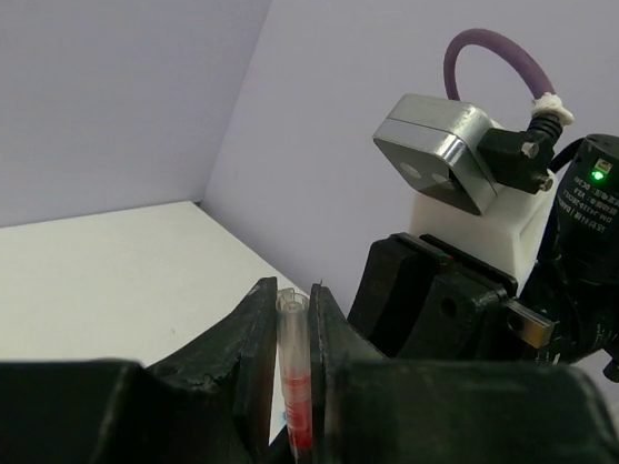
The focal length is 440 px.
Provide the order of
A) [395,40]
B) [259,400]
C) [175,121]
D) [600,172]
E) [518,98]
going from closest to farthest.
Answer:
[259,400]
[600,172]
[518,98]
[395,40]
[175,121]

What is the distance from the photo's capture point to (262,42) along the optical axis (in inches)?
32.95

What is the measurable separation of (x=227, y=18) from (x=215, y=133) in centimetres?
22.8

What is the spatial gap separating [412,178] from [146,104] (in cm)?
66.0

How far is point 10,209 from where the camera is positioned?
64.5 cm

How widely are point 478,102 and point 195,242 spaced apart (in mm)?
534

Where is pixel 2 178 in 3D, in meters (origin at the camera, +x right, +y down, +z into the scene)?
(-0.429, -0.075, 0.609)

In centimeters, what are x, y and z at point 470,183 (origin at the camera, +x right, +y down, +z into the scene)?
(5.5, -1.7, 15.0)

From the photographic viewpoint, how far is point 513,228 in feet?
0.50

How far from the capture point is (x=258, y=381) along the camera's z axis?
9.4 cm

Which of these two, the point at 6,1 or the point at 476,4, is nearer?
the point at 6,1

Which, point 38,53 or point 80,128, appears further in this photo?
point 80,128

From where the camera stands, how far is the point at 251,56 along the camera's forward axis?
0.85 m

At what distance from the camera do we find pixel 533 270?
0.672 feet

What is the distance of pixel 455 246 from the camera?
0.18 metres

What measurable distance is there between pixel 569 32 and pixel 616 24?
0.167 ft

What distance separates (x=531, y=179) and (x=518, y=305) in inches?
1.77

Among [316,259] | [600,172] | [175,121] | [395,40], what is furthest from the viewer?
[316,259]

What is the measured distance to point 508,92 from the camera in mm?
635

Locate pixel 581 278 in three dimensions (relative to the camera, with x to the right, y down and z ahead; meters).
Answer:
(0.126, 0.021, 0.200)

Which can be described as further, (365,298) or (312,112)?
(312,112)

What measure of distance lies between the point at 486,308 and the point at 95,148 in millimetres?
704

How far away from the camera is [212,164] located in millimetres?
955
